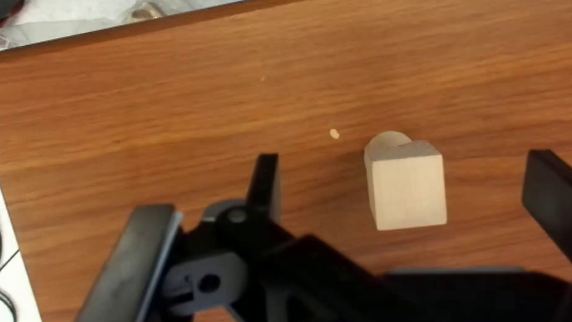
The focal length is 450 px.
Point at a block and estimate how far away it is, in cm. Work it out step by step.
Pixel: (410, 194)
Endpoints: (367, 183), (444, 175)
Span in pixels = √((444 - 367)² + (183 - 175)²) = 77 px
Real span ≈ 3.6 cm
Depth = focal length × real span / span in pixels = 450 × 3.6 / 77 = 21.0 cm
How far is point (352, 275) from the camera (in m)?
0.085
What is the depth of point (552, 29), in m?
0.244
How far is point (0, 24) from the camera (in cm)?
97.3
